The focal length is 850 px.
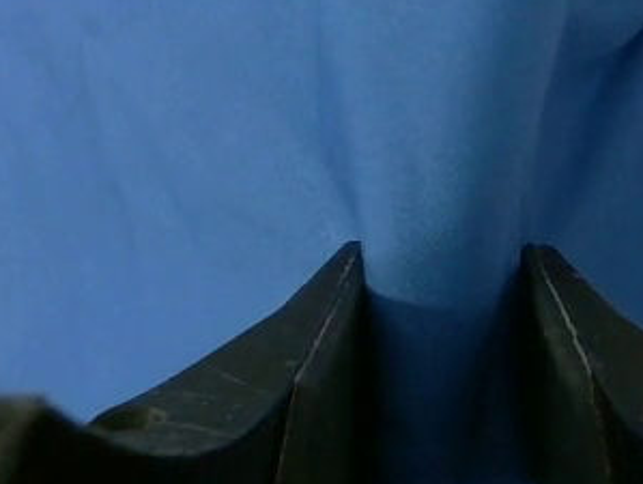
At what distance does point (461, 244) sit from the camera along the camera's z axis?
11.5cm

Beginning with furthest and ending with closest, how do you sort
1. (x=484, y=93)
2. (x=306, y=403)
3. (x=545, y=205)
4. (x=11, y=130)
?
(x=11, y=130) > (x=545, y=205) > (x=484, y=93) > (x=306, y=403)

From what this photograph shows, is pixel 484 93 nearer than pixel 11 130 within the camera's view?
Yes

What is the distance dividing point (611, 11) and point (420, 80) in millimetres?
44

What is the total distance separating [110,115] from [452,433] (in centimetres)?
13.3

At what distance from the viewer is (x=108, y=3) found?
21.6 centimetres

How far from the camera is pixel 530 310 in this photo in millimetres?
115

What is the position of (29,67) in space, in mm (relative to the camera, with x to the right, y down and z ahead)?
(-84, -51, 254)

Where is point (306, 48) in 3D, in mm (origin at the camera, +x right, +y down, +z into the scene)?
(-3, -36, 158)

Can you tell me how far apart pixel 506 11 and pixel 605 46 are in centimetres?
3.9

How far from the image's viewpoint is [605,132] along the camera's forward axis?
14.4 cm

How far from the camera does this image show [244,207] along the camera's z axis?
174mm

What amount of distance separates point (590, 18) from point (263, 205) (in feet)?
0.238

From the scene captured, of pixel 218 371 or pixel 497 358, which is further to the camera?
pixel 497 358

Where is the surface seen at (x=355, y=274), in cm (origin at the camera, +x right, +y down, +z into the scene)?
(0.5, 0.5, 12.5)

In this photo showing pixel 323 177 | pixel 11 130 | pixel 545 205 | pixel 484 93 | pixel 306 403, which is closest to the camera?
pixel 306 403

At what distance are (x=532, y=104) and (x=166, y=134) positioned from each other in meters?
0.104

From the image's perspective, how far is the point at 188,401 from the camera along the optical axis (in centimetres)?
8.4

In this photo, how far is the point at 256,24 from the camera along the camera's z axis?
171mm

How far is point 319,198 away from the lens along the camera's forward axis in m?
0.159

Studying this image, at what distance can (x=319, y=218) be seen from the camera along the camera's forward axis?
15.9cm

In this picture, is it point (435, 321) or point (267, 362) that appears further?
point (435, 321)
